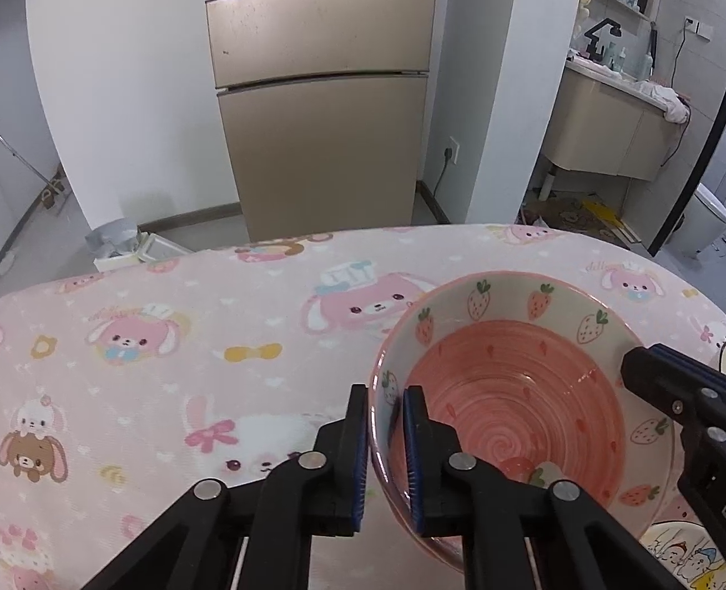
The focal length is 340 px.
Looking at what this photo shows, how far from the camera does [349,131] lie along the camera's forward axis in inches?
31.92

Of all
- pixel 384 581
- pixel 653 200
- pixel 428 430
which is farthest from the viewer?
pixel 653 200

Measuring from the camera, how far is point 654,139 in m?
0.987

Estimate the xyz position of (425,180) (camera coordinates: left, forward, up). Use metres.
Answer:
(-0.293, 1.532, 0.544)

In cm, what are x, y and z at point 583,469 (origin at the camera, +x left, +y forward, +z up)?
(-10.1, 11.8, -8.0)

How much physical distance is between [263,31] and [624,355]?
33.07 inches

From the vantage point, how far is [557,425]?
0.447ft

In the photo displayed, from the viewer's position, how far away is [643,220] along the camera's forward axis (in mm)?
1446

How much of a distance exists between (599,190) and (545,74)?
4.395 feet

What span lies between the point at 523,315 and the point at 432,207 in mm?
1436

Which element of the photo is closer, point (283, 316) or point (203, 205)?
point (283, 316)

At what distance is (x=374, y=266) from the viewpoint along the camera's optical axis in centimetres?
24.5

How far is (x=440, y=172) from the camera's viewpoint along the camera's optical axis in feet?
4.477

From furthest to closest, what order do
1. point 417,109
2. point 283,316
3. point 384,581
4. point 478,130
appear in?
1. point 478,130
2. point 417,109
3. point 283,316
4. point 384,581

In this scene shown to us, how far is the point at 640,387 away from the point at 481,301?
0.264ft

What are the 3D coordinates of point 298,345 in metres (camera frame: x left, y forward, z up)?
(0.038, 0.200, -0.030)

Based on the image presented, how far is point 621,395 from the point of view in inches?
4.46

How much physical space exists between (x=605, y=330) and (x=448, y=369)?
0.075 metres

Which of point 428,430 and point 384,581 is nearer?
point 428,430

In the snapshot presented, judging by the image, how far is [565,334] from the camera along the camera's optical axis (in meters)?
0.137

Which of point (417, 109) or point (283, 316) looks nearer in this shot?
point (283, 316)

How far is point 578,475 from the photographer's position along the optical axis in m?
0.118

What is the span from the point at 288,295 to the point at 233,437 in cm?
10.1
